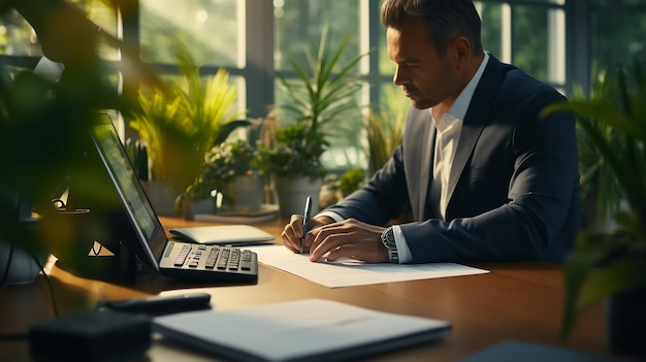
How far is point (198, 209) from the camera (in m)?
2.963
